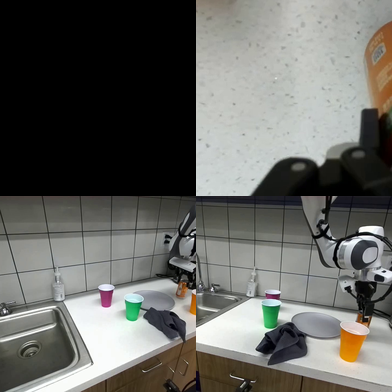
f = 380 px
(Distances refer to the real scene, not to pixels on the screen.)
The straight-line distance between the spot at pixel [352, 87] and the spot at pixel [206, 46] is 9.7 cm.
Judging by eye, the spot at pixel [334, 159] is 12.8 cm from the camera.
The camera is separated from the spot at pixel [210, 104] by 27.4 cm.
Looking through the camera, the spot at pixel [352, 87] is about 26.4 cm away.
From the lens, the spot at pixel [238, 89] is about 26.7 cm away.
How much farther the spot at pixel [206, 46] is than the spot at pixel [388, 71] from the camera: 7.8 cm.
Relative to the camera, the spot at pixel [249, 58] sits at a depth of 25.5 cm.
